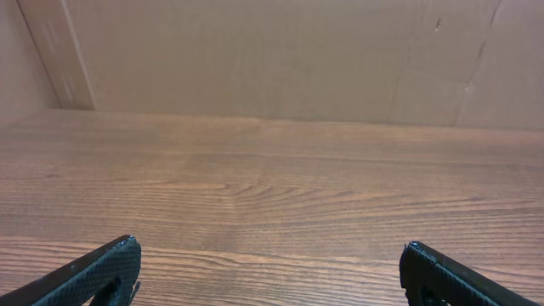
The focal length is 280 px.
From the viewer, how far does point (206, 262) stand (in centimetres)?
28.6

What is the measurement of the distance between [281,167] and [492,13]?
1.588 ft

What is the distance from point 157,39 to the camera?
0.547 m

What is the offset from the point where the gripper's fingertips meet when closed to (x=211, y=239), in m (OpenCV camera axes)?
(-0.070, 0.063, 0.218)

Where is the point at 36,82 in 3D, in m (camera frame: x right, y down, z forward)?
(-0.523, -0.158, 0.601)

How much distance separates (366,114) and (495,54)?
0.265 metres

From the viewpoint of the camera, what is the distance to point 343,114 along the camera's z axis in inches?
23.90

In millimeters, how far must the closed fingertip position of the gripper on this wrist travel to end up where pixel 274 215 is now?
259

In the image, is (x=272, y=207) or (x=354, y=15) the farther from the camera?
(x=354, y=15)

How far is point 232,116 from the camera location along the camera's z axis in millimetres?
623

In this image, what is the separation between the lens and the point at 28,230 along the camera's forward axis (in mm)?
317

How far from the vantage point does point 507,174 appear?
1.454 feet

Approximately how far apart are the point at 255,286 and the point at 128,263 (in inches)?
7.88

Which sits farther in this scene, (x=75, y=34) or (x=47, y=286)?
(x=75, y=34)

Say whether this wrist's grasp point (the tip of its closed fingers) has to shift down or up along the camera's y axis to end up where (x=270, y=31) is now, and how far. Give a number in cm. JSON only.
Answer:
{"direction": "up", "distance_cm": 26.9}

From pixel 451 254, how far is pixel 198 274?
274mm

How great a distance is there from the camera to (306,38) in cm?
53.3

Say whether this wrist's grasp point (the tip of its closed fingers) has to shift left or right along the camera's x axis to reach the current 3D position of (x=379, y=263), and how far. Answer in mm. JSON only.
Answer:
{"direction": "right", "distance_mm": 113}

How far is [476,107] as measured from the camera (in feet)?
1.924

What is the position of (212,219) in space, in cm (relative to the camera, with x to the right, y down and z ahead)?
(-7.5, 8.1, 34.1)

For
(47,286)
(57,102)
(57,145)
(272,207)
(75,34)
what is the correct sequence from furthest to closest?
(57,102), (75,34), (57,145), (272,207), (47,286)

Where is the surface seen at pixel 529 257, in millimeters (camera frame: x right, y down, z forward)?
(283, 115, 301)

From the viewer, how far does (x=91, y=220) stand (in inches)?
13.09

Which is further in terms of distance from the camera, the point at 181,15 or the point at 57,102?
the point at 57,102

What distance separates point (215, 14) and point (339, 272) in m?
0.485

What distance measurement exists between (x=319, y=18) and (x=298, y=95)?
15.4cm

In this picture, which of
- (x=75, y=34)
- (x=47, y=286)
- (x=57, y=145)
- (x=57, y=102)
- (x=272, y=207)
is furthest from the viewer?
(x=57, y=102)
